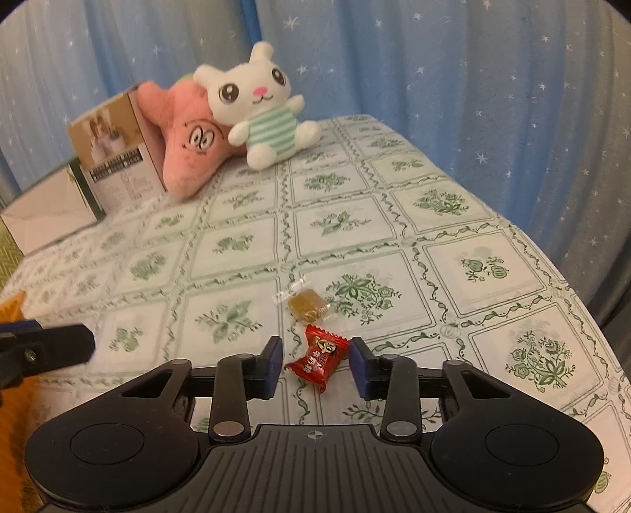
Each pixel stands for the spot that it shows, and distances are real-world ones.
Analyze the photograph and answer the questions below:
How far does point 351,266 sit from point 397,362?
0.142 metres

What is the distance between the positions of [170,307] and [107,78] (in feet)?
2.584

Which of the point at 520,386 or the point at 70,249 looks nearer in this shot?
the point at 520,386

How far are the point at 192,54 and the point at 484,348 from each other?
730 mm

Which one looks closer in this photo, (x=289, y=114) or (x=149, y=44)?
(x=289, y=114)

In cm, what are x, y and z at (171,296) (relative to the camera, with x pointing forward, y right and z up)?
(24.2, -12.7, -2.0)

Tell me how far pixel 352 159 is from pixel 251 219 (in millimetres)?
164

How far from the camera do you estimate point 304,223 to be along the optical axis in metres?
0.282

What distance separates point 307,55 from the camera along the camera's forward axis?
1.489 feet

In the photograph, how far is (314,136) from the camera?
1.244 ft

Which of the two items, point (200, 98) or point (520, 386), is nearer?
point (520, 386)

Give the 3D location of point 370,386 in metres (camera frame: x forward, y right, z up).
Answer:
(0.093, 0.019, -0.038)

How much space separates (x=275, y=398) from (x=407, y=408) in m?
0.118

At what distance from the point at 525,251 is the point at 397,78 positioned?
509 millimetres

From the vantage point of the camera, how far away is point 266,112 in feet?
1.145

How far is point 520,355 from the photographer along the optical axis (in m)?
0.150

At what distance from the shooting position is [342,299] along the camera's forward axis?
0.693 ft

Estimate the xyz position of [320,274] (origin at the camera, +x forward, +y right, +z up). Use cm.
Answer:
(23.0, 0.5, 0.0)

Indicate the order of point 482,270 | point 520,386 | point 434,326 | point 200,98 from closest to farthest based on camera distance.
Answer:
point 520,386 → point 434,326 → point 482,270 → point 200,98

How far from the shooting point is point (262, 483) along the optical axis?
0.042 m

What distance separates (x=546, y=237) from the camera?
0.749 metres

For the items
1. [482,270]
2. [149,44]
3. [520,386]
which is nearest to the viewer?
[520,386]

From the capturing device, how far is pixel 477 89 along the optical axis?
1.574 ft
